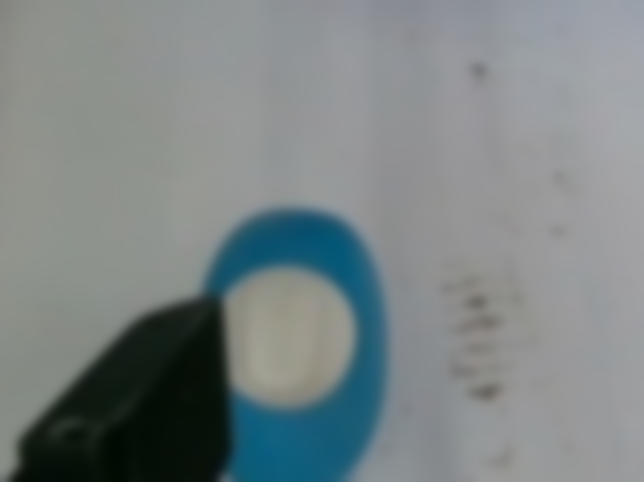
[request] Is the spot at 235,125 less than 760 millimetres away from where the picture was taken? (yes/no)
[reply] yes
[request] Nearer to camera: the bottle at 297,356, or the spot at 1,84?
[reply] bottle at 297,356
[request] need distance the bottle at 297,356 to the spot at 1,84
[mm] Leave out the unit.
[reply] 316
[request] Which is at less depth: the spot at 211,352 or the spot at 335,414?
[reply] spot at 211,352
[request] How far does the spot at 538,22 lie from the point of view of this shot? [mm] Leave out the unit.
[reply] 431
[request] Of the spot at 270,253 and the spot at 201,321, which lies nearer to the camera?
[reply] spot at 201,321
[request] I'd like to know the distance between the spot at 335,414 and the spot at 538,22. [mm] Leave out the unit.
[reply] 324
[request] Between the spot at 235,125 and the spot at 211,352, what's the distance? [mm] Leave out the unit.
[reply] 321
